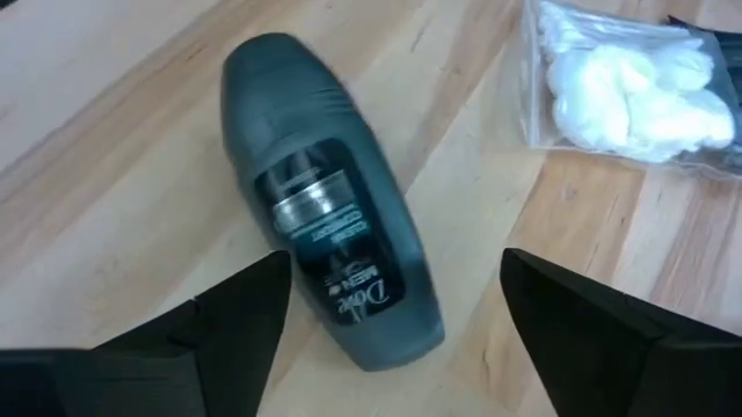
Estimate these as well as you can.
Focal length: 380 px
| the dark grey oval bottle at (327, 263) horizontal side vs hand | Left |
